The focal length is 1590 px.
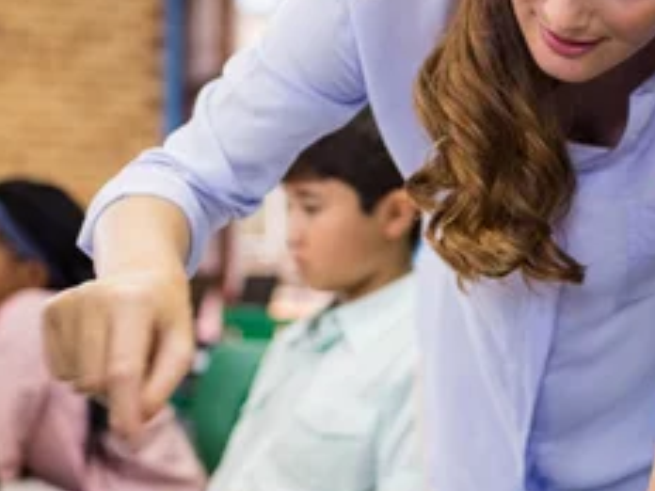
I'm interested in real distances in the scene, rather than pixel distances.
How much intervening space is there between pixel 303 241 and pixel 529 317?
0.73 m

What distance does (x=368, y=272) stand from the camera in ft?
7.12

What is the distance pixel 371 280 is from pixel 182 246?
90 cm

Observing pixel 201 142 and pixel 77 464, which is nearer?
pixel 201 142

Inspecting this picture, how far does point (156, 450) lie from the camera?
272cm

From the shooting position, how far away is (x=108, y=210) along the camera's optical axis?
1336mm

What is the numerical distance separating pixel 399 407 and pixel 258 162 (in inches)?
23.1

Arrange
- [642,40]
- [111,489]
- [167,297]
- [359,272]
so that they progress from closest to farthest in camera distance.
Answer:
[167,297] < [642,40] < [359,272] < [111,489]

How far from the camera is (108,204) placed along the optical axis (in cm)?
134

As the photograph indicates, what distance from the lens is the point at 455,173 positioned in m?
1.38

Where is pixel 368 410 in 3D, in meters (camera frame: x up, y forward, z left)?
(-0.21, 1.98, -0.05)

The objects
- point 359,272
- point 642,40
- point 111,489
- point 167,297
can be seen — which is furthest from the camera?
point 111,489

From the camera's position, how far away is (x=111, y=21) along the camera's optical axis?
387 inches

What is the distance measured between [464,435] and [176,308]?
57cm

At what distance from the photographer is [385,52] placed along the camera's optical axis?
1.48 metres

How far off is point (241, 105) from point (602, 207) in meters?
0.34

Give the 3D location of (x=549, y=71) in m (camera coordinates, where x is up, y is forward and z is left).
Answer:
(0.14, 1.28, -0.18)

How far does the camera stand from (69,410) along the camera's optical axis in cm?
277

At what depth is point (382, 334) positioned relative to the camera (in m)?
2.05

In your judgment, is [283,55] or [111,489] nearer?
[283,55]

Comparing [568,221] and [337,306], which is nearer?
[568,221]

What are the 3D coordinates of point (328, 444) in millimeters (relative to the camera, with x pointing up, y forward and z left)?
(-251, 2016, -2)
